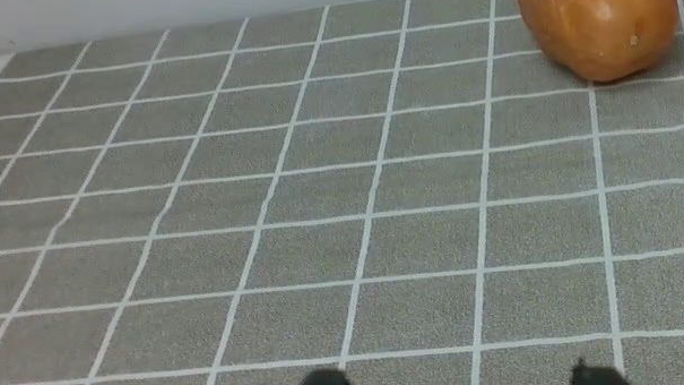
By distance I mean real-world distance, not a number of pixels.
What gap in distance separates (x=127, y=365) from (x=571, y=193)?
0.518ft

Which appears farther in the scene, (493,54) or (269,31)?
(269,31)

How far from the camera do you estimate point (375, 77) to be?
17.32 inches

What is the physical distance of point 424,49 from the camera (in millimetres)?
450

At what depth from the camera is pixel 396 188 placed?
37.4cm

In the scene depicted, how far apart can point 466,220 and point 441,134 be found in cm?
5.5

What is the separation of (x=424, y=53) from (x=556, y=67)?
62 mm

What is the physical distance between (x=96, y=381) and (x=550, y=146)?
176 mm

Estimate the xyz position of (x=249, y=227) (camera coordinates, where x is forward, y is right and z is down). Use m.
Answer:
(0.375, -0.033, 0.013)

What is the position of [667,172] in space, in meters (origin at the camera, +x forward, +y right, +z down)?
(0.345, 0.113, -0.007)

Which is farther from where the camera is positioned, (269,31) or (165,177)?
(269,31)

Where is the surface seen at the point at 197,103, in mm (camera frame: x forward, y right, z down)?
(455, -63, -39)

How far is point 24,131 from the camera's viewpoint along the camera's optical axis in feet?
1.532

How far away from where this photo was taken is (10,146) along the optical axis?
459mm

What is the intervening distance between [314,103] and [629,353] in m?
0.194

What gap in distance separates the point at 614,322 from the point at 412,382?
0.062 metres

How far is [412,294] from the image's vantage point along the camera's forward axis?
0.327 meters

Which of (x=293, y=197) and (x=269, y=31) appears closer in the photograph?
(x=293, y=197)

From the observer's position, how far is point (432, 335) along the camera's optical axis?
1.019 ft

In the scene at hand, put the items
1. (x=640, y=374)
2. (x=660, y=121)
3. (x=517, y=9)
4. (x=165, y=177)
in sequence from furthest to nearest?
1. (x=517, y=9)
2. (x=165, y=177)
3. (x=660, y=121)
4. (x=640, y=374)

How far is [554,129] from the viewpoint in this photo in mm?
381

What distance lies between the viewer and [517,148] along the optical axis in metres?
0.376

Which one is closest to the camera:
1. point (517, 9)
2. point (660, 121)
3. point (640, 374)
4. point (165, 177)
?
point (640, 374)
